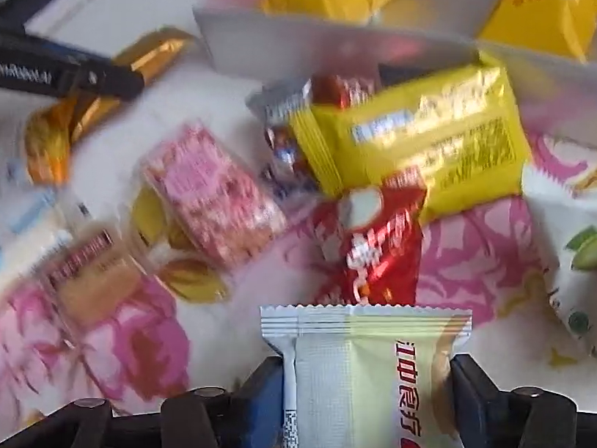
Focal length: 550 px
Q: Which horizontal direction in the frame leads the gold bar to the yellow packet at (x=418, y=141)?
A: Right.
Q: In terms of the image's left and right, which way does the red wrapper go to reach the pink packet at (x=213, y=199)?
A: Left.
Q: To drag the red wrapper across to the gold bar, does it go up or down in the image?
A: Up.
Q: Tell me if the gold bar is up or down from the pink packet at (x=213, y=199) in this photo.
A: Up.
